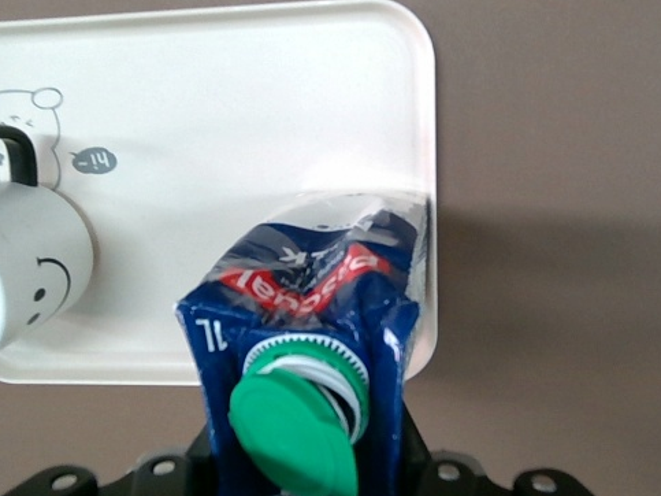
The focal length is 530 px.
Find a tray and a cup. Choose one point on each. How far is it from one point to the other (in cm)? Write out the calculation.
Tray: pixel (178, 122), depth: about 30.7 cm
Cup: pixel (2, 251), depth: about 24.9 cm
Gap across the image: about 9.8 cm
Depth gap = 30.7 - 24.9 = 5.8 cm
Total distance = sqrt(gap across the image^2 + depth gap^2) = sqrt(9.8^2 + 5.8^2) = 11.4 cm
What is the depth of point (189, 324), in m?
0.125
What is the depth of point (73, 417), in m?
0.360
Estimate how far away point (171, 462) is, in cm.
11.8
